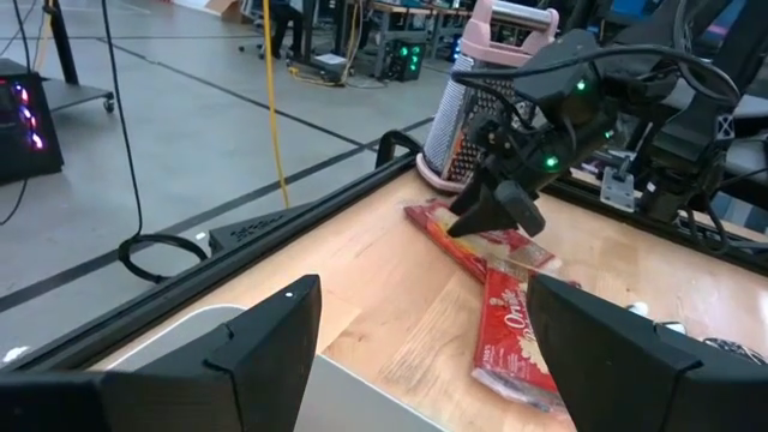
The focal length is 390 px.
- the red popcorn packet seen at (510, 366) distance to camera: 29.9 cm.
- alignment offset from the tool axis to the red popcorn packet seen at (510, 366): 8.5 cm right and 15.3 cm down.
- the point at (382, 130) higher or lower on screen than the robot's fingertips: Higher.
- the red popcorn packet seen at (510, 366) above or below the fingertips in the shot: Below.
